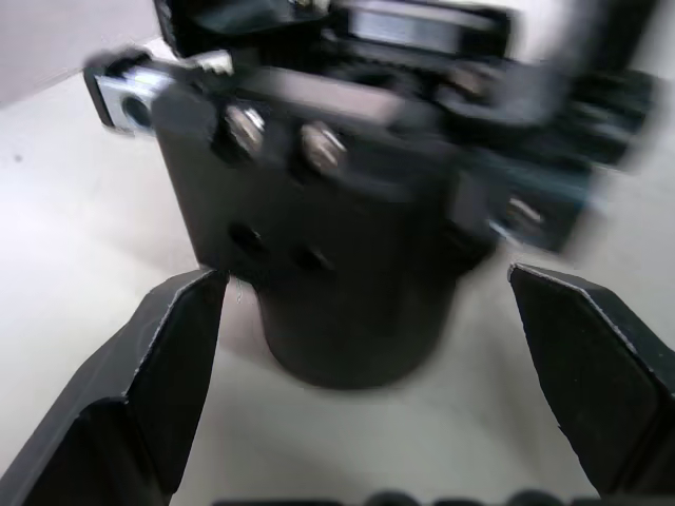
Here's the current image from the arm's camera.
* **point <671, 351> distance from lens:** 2.4 in
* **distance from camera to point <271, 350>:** 4.1 in
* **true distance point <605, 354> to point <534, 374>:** 1.2 in
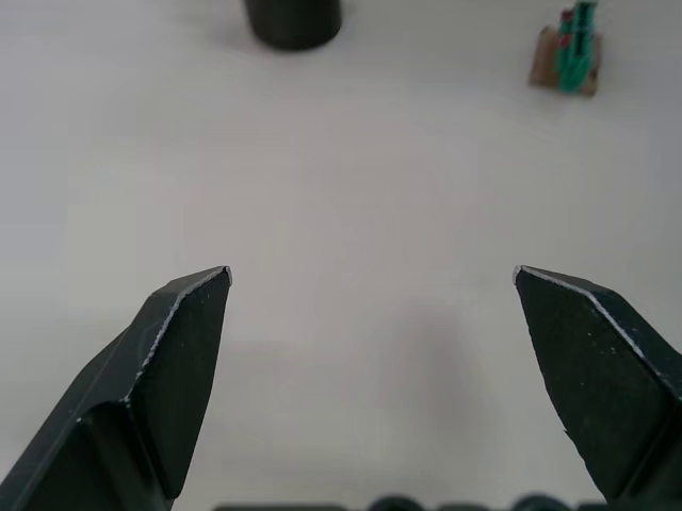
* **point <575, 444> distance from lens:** 3.0 in
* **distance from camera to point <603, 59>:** 7.5 in
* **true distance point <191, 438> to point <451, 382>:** 2.9 in
